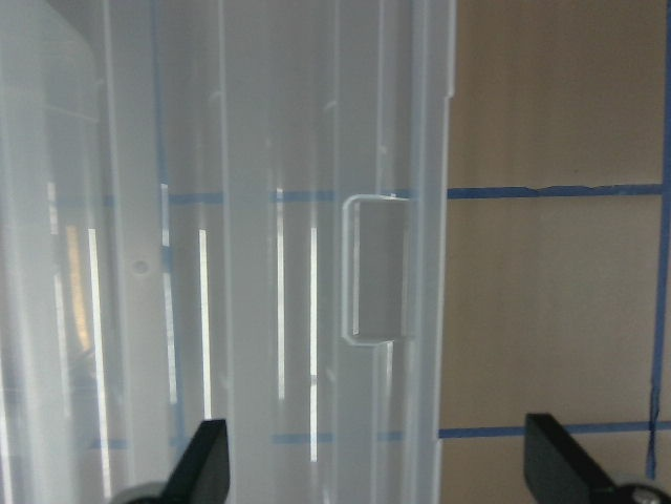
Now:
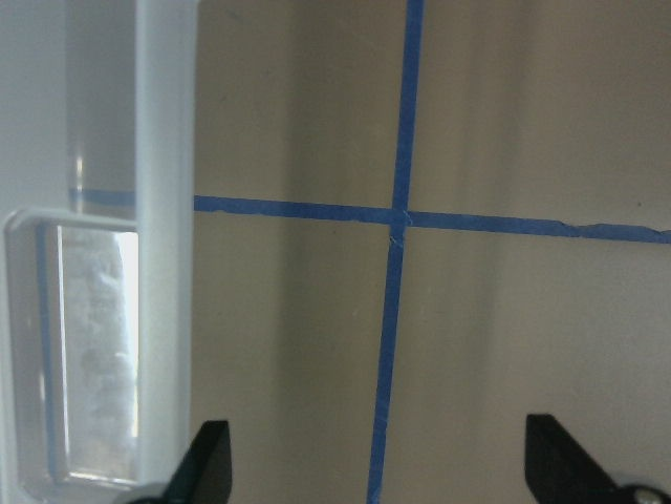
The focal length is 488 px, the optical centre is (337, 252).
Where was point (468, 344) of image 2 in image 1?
[473, 278]
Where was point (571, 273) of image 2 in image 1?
[538, 221]
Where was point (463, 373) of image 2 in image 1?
[472, 299]
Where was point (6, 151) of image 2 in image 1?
[143, 171]
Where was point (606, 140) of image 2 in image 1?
[549, 130]
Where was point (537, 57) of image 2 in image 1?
[499, 80]
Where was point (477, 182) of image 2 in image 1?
[468, 165]
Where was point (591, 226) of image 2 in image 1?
[547, 188]
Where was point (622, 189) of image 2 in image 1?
[564, 162]
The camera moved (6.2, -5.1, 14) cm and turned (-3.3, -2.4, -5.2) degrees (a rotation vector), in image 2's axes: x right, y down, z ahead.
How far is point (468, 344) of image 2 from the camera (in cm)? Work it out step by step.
Same point in image 1: (473, 278)
Lens distortion: small
With the camera's turn undone = (473, 278) rotated by (3.3, 2.4, 5.2) degrees = (493, 263)
Disparity in y = 263 - 344 = -81 px
Pixels from centre = 263 - 252 = 11 px
Depth = (focal length * move down - pixels from centre * move ahead) / disparity = (488 * (-5.1) - 11 * 14) / (-81) = (-2488.8 - 154) / (-81) = -2642.8 / (-81) = 32.6 cm
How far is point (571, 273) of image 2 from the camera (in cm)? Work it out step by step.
Same point in image 1: (538, 221)
Lens distortion: small
With the camera's turn undone = (538, 221) rotated by (3.3, 2.4, 5.2) degrees = (567, 212)
Disparity in y = 212 - 273 = -61 px
Pixels from centre = 212 - 252 = -40 px
Depth = (focal length * move down - pixels from centre * move ahead) / disparity = (488 * (-5.1) - (-40) * 14) / (-61) = (-2488.8 - (-560)) / (-61) = -1928.8 / (-61) = 31.6 cm
